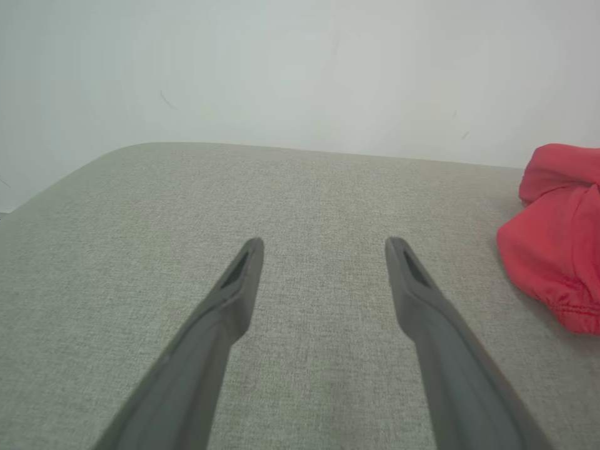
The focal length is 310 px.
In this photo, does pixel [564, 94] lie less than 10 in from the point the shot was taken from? No.
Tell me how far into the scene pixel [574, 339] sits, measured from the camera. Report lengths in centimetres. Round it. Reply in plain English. The distance between the lens and pixel [574, 339] is 18 cm.
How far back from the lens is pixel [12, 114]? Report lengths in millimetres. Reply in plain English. From the viewpoint of this photo, pixel [12, 114] is 656 mm away.
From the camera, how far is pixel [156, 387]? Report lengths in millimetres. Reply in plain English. The distance from the camera to pixel [156, 387] is 58 mm.
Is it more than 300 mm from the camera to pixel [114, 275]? No.
